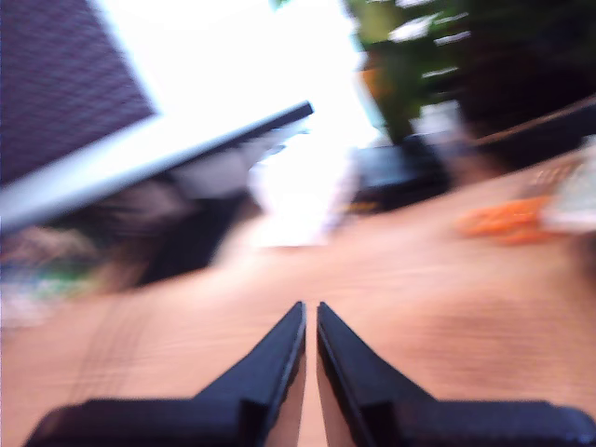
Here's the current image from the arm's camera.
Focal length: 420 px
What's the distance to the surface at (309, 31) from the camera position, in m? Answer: 0.482 m
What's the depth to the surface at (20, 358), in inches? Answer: 20.2 in
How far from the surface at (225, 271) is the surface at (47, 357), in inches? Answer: 9.1 in
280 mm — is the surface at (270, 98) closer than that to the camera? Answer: No
